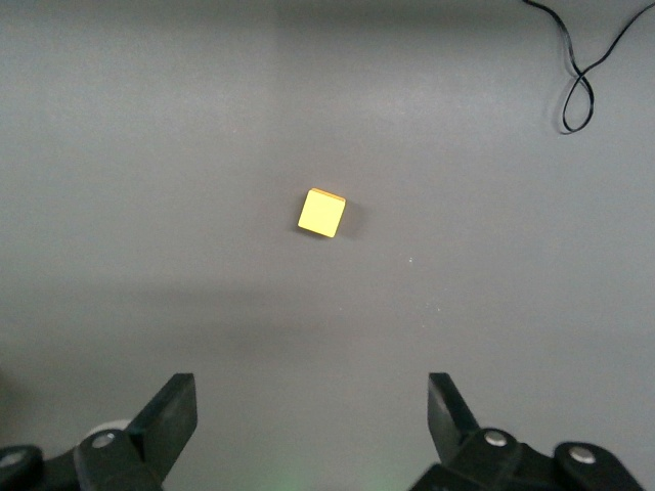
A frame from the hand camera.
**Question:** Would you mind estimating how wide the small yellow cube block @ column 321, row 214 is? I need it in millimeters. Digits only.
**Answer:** 50

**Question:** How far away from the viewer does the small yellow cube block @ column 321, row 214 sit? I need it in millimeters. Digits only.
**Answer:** 521

